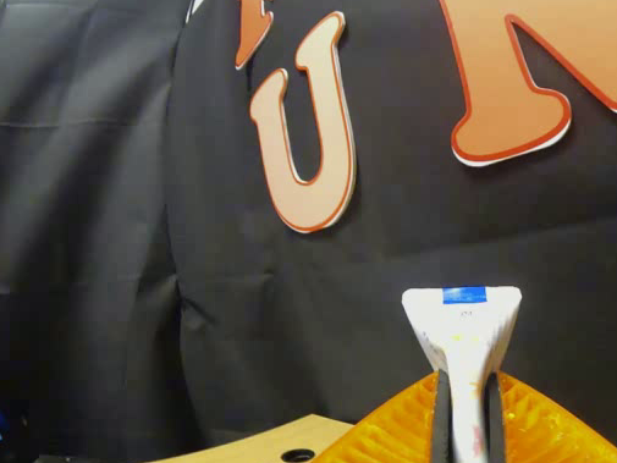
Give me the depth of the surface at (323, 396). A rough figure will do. Estimated at 0.62 meters.
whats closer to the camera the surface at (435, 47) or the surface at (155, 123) Pretty sure it's the surface at (435, 47).
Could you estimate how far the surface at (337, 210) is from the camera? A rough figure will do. Depth: 0.48 meters.
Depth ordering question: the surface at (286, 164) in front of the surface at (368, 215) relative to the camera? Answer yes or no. No.
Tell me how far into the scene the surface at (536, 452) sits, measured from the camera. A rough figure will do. Close to 0.07 meters.
